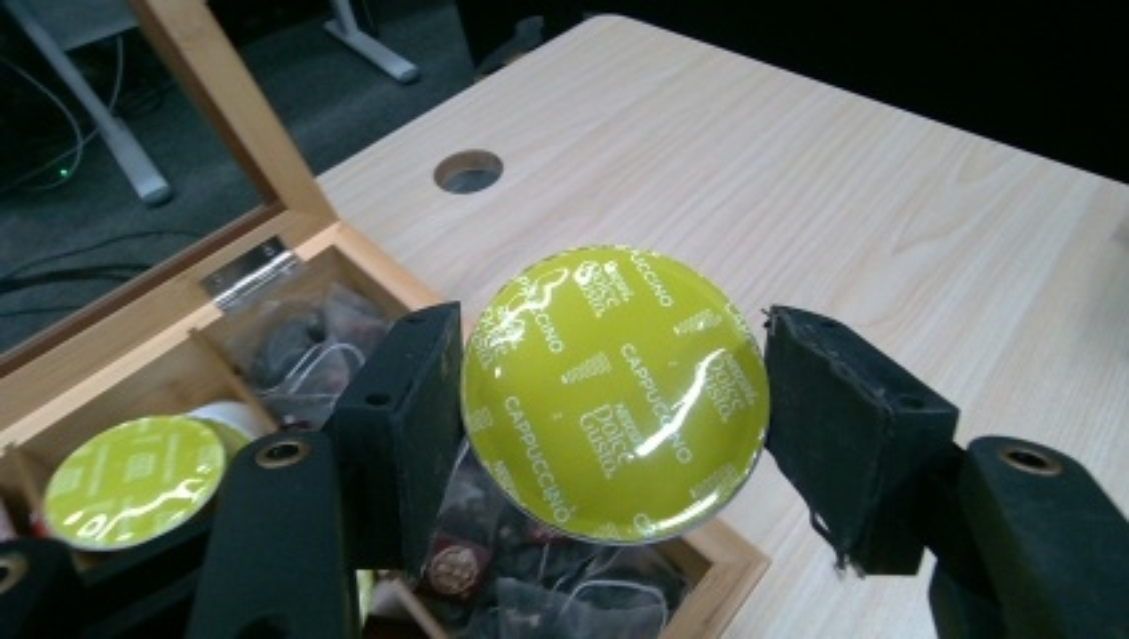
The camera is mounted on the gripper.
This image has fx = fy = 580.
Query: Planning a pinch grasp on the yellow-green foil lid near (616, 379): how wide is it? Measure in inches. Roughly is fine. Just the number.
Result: 2
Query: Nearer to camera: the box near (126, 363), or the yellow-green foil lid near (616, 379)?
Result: yellow-green foil lid
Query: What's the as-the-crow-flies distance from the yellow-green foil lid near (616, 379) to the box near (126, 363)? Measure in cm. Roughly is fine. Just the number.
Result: 24
